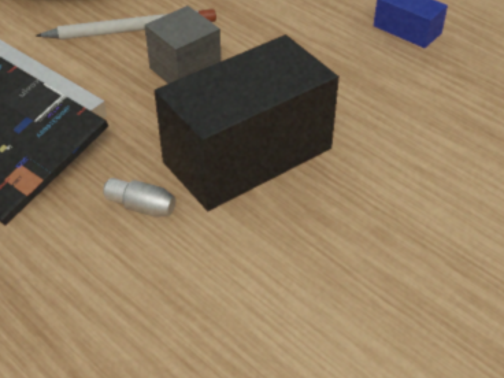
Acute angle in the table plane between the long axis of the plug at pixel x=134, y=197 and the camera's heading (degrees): 70
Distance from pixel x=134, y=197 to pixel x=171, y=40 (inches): 4.4
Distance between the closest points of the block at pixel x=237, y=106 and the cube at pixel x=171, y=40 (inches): 1.8
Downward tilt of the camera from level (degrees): 46
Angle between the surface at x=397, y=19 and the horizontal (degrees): 90
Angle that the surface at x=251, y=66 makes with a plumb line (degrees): 90
